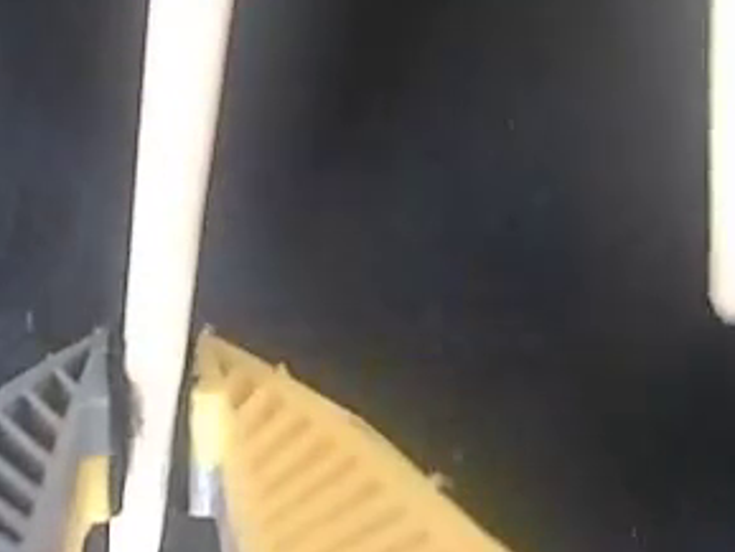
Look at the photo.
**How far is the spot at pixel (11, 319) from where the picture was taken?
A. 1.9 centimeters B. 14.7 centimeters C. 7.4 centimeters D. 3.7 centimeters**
B

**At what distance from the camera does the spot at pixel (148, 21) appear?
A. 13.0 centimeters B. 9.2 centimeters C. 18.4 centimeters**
A

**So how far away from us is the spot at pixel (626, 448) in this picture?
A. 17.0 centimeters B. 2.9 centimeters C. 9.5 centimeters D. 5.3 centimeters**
A

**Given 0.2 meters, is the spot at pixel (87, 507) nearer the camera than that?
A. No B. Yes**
B

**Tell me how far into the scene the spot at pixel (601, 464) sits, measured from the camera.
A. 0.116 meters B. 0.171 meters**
B

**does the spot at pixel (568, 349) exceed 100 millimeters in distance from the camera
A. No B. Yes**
B

